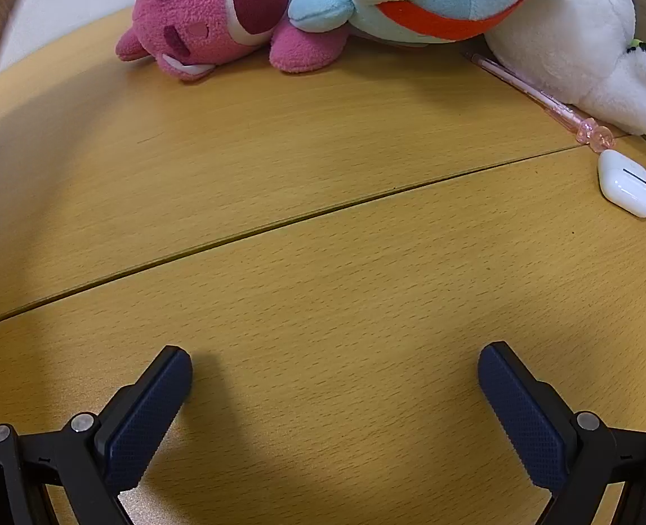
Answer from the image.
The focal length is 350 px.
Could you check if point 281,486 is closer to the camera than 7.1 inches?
Yep
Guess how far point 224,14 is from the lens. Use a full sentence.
Measured from the camera, point 224,14 is 7.4 inches away.
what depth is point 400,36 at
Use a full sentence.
Point 400,36 appears at a camera distance of 6.7 inches.
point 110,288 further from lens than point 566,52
Nope
